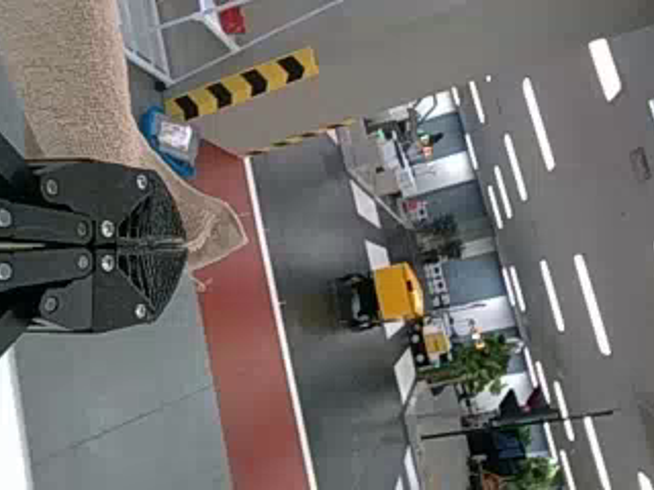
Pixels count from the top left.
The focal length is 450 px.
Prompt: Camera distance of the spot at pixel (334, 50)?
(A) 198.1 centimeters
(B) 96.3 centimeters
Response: A

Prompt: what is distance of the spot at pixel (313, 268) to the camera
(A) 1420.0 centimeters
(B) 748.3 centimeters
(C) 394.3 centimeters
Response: C

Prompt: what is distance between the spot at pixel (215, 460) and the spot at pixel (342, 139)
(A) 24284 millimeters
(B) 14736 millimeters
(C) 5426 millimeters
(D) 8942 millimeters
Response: C

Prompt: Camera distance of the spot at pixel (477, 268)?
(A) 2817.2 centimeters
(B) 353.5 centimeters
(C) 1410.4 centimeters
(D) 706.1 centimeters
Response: C

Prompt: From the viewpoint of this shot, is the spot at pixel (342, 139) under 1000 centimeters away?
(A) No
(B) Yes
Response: B

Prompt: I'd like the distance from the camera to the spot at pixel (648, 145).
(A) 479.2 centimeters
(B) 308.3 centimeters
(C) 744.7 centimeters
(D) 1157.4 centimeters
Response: B

